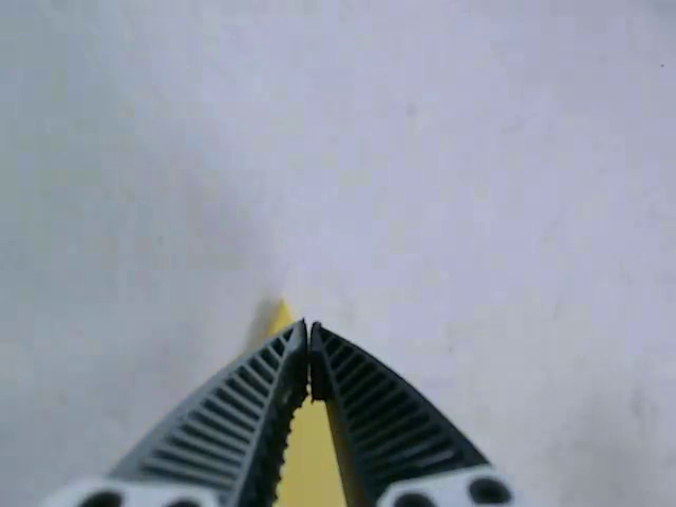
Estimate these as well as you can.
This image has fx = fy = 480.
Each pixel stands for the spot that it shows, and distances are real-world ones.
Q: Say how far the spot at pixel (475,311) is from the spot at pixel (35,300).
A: Around 14.1 cm
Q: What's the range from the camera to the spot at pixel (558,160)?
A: Around 17.8 cm
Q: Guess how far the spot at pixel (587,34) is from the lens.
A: Around 18.6 cm
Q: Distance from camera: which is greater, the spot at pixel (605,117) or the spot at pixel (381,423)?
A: The spot at pixel (605,117)
